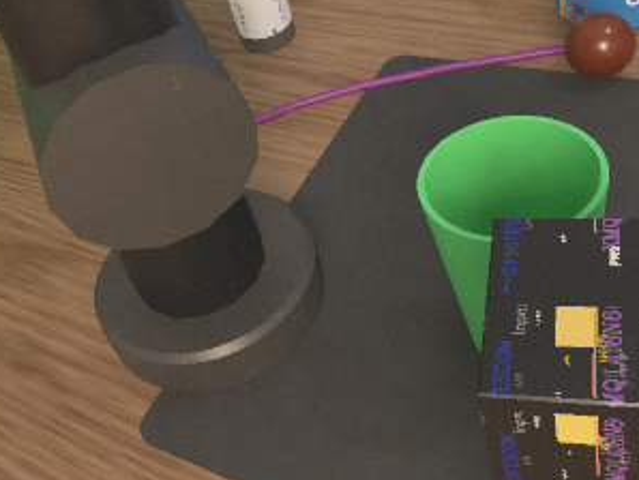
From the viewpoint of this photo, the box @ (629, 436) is 285 mm away.
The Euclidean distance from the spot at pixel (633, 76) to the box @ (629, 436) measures 415 mm.
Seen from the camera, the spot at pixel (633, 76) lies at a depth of 649 mm.
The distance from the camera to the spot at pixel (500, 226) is 327 mm.
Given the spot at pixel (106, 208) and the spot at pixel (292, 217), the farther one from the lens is the spot at pixel (292, 217).
